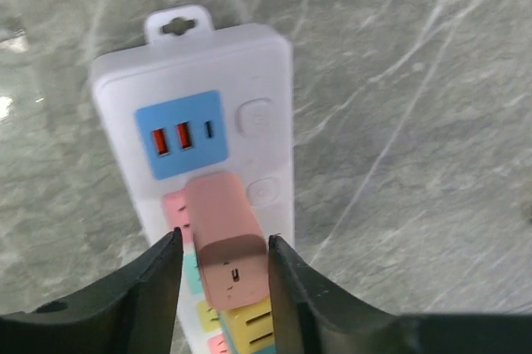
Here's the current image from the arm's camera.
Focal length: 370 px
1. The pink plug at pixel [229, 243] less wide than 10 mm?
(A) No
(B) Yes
(A) No
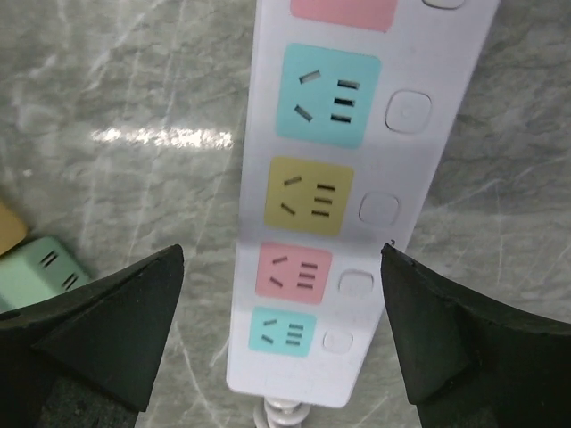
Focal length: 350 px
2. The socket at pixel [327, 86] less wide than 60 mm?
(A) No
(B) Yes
(B) Yes
